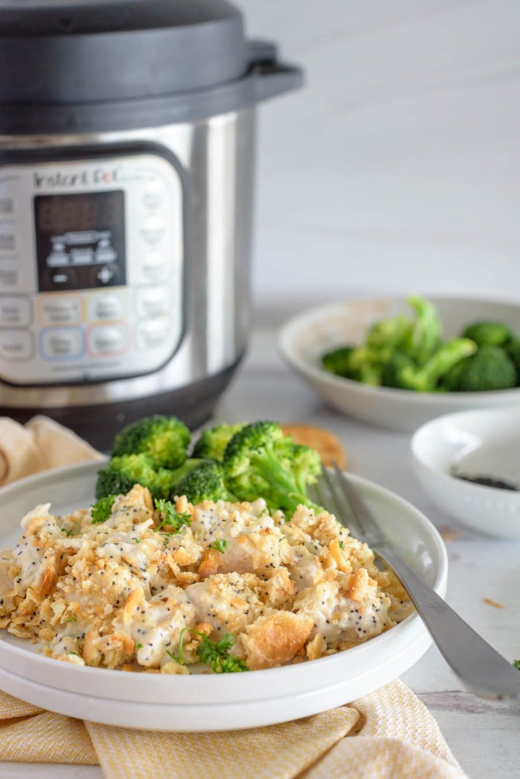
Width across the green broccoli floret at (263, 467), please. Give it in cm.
Approximately 4.2cm.
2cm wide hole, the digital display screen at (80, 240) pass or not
No.
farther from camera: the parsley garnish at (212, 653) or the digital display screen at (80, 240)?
The digital display screen.
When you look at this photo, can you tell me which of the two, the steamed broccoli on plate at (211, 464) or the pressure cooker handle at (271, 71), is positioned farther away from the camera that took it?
The pressure cooker handle.
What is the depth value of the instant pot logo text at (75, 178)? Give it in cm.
Approximately 86.5cm.
